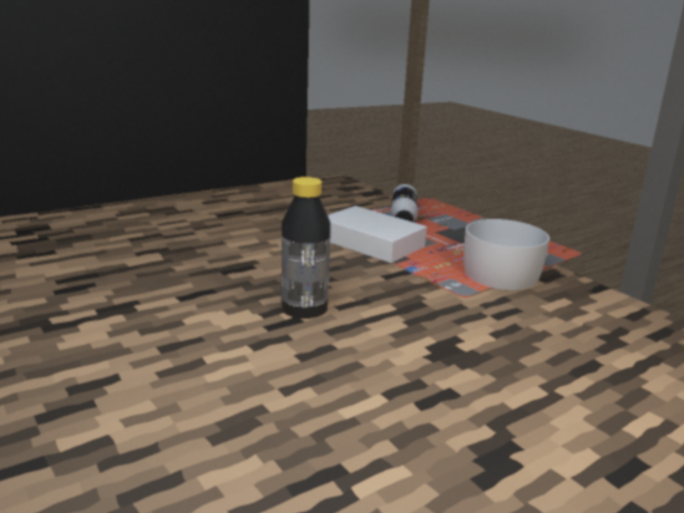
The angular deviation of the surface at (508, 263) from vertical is 2°.
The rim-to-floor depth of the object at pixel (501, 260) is 0.058 m.
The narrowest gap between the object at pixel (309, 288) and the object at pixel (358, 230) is 0.149 m.
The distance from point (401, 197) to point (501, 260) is 0.269 m.
